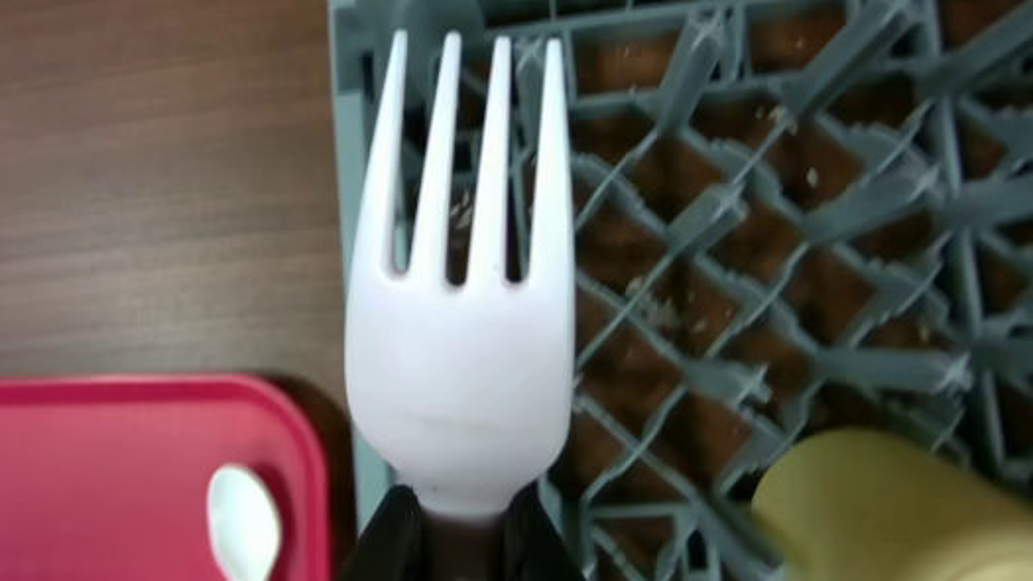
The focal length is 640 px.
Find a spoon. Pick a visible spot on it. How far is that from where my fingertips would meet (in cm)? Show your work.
Where the fingertips would meet: at (460, 518), depth ≈ 9.5 cm
Spoon: at (243, 518), depth ≈ 28.1 cm
Ahead = object depth - fingertip depth = 28.1 - 9.5 = 18.6 cm
Right of the fingertips ≈ -9.6 cm
Down from the fingertips ≈ 6.9 cm
Distance = √(ahead² + right² + down²) = √(18.6² + (-9.6)² + 6.9²) = 22.0 cm
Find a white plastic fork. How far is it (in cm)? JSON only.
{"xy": [457, 347], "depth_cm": 8.5}
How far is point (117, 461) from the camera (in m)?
0.303
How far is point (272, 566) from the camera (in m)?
0.279
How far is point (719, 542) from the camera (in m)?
0.212
